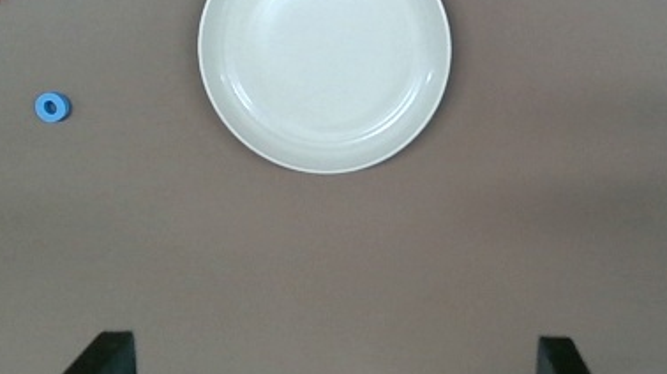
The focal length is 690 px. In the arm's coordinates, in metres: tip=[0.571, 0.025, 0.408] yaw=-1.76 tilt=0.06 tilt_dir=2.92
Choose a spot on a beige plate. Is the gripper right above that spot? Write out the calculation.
Beige plate: pixel (325, 48)
Going straight down, the gripper lands at: (370, 89)
Offset right in the image ≈ -0.035 m
Offset up in the image ≈ 0.034 m
Image right, in the arm's axes = (cos(yaw), sin(yaw)) = (cos(-1.76), sin(-1.76)) = (-0.188, -0.982)
Image up, in the arm's axes = (-sin(yaw), cos(yaw)) = (0.982, -0.188)
Move = offset right * image right + offset up * image up = -0.035 * (-0.188, -0.982) + 0.034 * (0.982, -0.188) = (0.040, 0.028) m
Target = tip + move = (0.571, 0.025) + (0.040, 0.028) = (0.611, 0.053) m
Distance to move = sqrt(0.040^2 + 0.028^2) = 0.049 m
Lined up (within 0.02 m)? 0.049 >= 0.02, so no
